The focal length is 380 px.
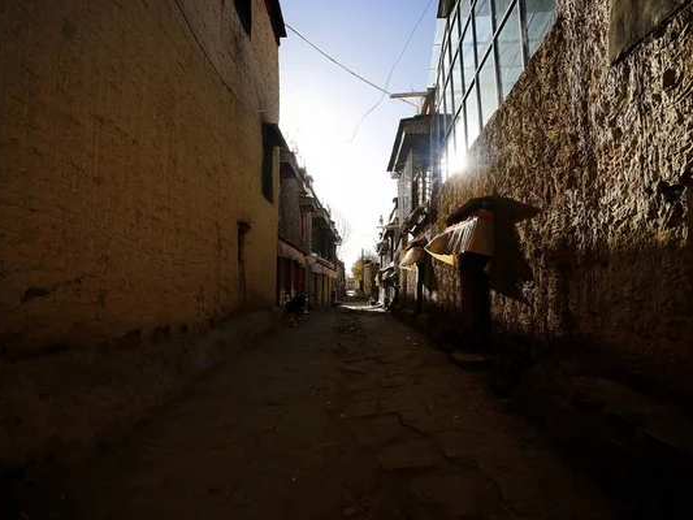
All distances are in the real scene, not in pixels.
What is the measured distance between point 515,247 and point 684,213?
2.79 m

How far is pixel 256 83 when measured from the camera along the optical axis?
998 cm

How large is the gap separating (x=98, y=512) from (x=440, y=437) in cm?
274

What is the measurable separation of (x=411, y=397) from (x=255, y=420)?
204cm

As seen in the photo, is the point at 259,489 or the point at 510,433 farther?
the point at 510,433

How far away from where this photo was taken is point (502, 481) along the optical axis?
2753 mm

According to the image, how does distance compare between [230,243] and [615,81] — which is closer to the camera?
[615,81]

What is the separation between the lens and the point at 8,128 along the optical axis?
2595 mm

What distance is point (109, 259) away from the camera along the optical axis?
3.78m

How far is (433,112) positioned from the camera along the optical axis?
12554 millimetres

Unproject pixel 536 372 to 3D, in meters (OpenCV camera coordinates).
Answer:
(1.94, 1.15, 3.93)

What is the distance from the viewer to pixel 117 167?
3915mm

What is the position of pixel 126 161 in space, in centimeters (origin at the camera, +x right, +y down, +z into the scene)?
(-242, -108, 408)

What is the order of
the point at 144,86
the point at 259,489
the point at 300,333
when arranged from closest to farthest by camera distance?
1. the point at 259,489
2. the point at 144,86
3. the point at 300,333

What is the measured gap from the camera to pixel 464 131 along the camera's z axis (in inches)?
341

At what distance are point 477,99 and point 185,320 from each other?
6.84 m

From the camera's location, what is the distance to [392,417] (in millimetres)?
4119

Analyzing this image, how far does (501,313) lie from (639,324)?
3167mm

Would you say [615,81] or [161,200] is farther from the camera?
[161,200]

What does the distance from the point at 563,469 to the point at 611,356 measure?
115 centimetres

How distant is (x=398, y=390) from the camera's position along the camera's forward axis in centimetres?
519

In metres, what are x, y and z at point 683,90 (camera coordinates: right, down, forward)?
(2.26, -1.14, 2.61)

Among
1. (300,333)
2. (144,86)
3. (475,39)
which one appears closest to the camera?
(144,86)
